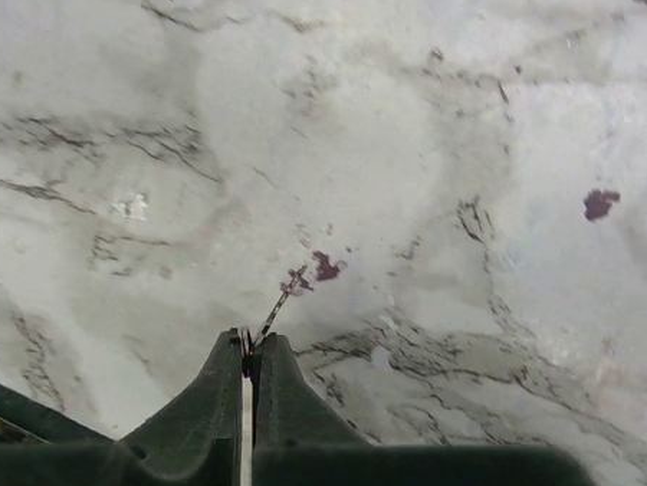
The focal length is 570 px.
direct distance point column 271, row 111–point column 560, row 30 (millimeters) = 81
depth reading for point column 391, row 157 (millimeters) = 168
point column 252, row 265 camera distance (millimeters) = 181
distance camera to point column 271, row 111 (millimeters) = 172
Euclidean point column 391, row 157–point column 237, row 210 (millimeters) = 50
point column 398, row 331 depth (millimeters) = 176
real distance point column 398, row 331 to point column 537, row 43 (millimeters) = 89
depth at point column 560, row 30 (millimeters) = 156
